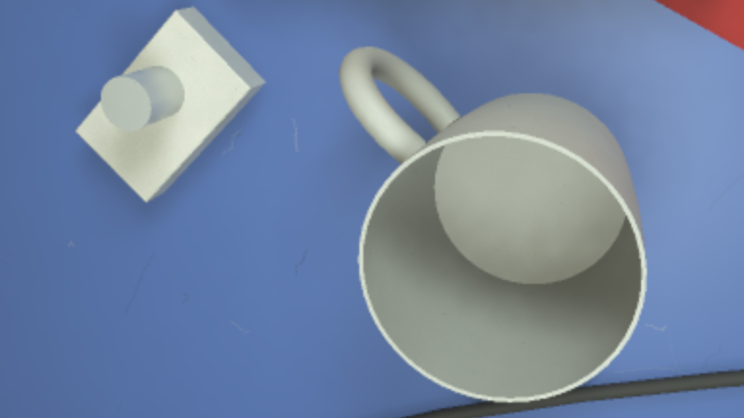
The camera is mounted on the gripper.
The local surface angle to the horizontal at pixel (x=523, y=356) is 88 deg.
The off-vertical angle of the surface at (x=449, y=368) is 1 deg.
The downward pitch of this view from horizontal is 66 deg.
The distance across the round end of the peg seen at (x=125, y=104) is 2 cm.
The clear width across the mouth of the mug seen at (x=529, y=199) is 8 cm.
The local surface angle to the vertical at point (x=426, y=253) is 4 deg.
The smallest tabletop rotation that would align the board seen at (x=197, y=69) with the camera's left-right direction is 46 deg.
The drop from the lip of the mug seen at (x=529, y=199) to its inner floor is 8 cm.
